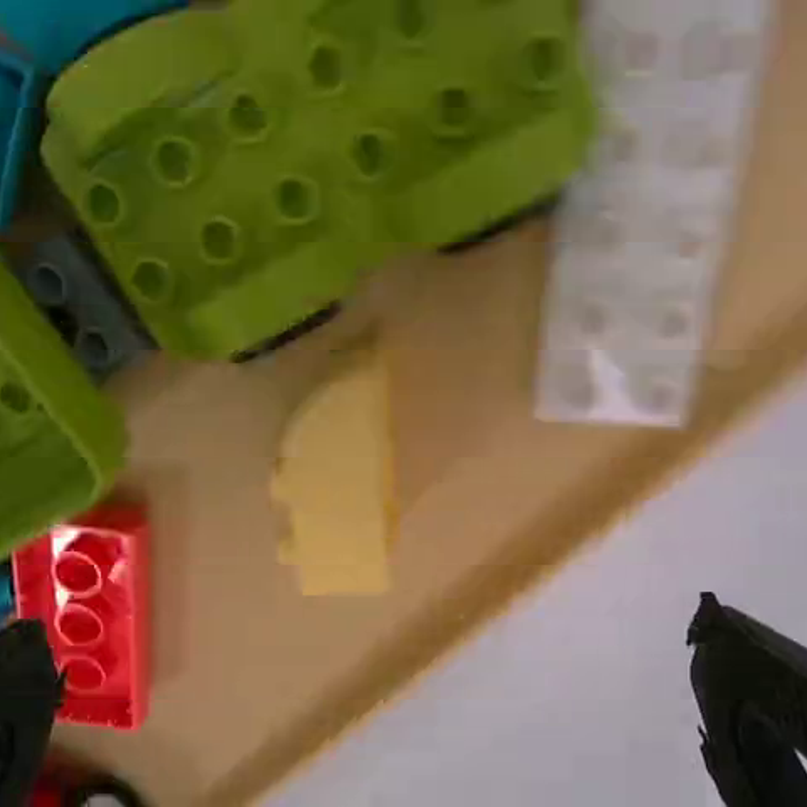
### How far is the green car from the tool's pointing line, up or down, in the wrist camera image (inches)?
Up 2.4 inches

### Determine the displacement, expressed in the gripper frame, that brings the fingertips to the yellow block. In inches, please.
Left 0.3 inches, up 0.0 inches, forward 1.8 inches

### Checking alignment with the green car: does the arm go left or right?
Left

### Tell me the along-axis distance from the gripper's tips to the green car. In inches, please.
2.4 inches

